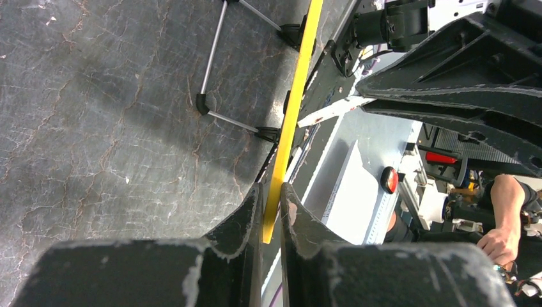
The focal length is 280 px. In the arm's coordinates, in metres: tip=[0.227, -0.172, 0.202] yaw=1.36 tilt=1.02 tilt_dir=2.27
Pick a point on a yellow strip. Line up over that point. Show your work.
Yellow strip: at (287, 145)
Going straight down, the gripper lands at: (139, 154)
Error right in the image ≈ 0.003 m
Error up in the image ≈ 0.024 m
Image right, in the arm's axes = (cos(yaw), sin(yaw)) = (cos(1.36), sin(1.36)) = (0.209, 0.978)
Image up, in the arm's axes = (-sin(yaw), cos(yaw)) = (-0.978, 0.209)
Move = error right × image right + error up × image up = 0.003 × (0.209, 0.978) + 0.024 × (-0.978, 0.209) = (-0.023, 0.008) m
Goal = tip + move = (0.227, -0.172) + (-0.023, 0.008) = (0.204, -0.164) m
Length of the move = √((-0.023)² + 0.008²) = 0.024 m
Lined up already (within 0.02 m)? 0.024 ≥ 0.02, so no
